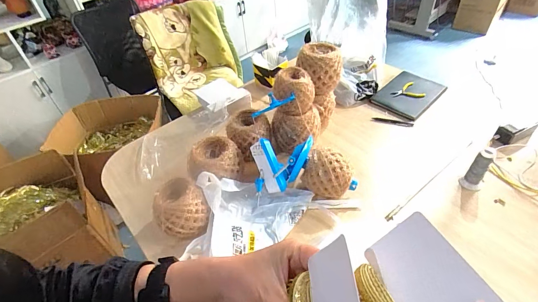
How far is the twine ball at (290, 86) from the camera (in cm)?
93.7
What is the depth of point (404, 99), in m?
1.16
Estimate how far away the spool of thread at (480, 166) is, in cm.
83.6
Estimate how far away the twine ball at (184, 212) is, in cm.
80.8
